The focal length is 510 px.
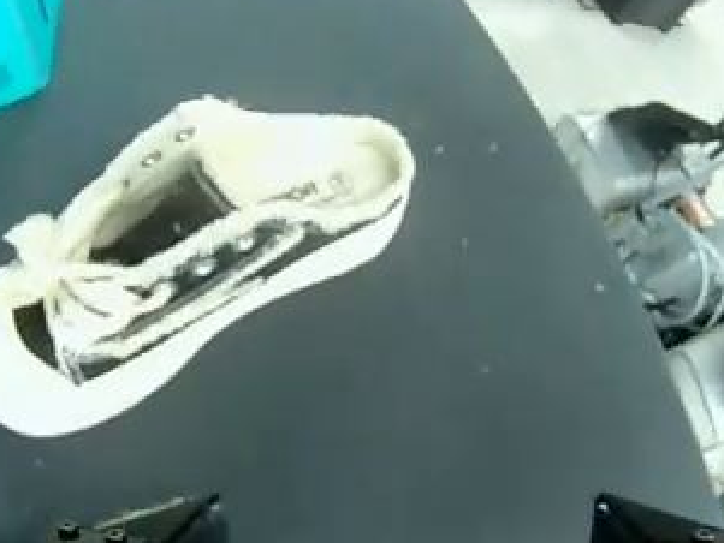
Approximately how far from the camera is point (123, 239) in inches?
8.15

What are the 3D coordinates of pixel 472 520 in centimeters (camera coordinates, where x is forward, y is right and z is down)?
(24.4, 5.8, 13.2)

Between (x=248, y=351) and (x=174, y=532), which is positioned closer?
(x=174, y=532)

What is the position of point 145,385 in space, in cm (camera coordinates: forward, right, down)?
(23.7, -11.1, 5.5)

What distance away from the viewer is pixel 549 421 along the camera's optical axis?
274 millimetres

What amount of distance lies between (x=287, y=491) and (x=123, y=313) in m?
0.120

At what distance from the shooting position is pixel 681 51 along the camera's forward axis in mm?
1937

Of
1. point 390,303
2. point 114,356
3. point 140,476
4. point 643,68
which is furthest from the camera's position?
point 643,68

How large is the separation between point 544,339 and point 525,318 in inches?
0.71

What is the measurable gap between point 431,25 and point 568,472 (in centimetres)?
36.9

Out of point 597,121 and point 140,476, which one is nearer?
point 140,476

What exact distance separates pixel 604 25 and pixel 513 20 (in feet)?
1.726

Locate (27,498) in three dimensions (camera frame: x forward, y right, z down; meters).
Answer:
(0.207, -0.182, 0.112)

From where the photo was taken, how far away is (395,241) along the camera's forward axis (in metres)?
0.306

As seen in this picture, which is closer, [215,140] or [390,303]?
[215,140]

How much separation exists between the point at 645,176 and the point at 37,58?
1.114 meters

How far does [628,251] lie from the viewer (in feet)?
3.181

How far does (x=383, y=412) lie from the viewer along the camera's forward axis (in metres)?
0.261

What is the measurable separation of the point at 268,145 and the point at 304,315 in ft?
0.307

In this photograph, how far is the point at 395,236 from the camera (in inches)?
12.09

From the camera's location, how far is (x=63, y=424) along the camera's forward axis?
0.210m

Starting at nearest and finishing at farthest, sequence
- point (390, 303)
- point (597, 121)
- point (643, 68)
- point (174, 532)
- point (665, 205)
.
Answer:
point (174, 532), point (390, 303), point (665, 205), point (597, 121), point (643, 68)

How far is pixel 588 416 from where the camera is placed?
28.0cm
